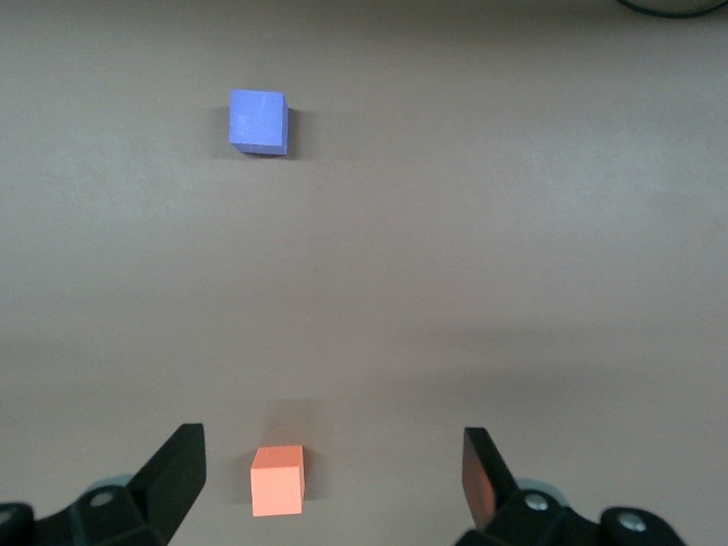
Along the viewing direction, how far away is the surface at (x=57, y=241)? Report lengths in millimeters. approximately 549 millimeters
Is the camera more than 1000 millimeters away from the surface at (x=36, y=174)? no
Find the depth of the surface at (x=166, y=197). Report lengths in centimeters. approximately 55.5 centimeters
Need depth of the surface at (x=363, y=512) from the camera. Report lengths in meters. approximately 0.619 meters
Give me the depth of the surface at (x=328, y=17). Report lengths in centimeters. approximately 55.1 centimeters
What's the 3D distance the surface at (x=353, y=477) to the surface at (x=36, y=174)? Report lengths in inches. approximately 22.3 inches
